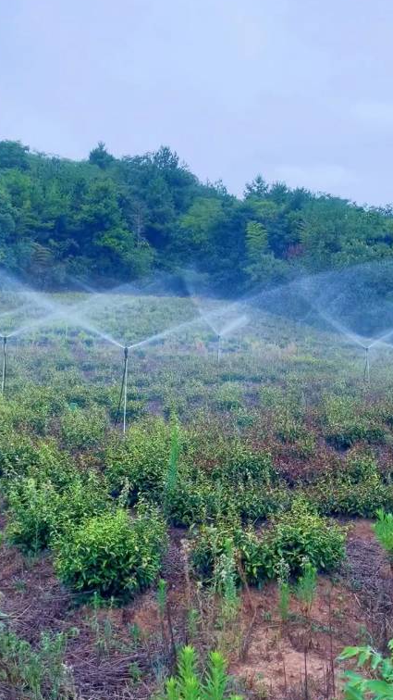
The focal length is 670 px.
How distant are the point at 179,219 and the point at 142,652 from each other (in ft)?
148

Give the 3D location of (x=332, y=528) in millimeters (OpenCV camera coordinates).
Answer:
(1245, 1631, 6161)

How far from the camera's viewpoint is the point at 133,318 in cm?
2827

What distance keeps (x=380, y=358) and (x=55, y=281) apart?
716 inches

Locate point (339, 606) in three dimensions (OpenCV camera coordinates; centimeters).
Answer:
(114, 204, 534)

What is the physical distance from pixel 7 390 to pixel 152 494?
6907 mm

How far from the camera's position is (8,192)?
127 feet

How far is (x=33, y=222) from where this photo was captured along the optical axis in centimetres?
3795

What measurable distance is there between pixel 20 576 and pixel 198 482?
232cm

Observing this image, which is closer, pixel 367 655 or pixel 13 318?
pixel 367 655

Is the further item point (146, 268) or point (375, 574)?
point (146, 268)

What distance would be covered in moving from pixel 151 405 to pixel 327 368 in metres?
7.60

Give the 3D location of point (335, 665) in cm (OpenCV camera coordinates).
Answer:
(92, 208, 443)

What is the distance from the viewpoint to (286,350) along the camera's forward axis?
24.4m

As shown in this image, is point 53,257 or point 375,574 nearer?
point 375,574

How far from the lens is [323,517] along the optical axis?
23.0 feet

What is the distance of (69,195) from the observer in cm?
4069

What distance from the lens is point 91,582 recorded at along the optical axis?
5203 mm

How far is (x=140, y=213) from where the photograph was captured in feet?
149

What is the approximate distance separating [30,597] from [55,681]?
150 cm

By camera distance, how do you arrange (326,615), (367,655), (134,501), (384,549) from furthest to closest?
(134,501) → (384,549) → (326,615) → (367,655)

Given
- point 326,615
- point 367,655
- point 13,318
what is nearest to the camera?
point 367,655

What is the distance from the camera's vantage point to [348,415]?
11577 mm
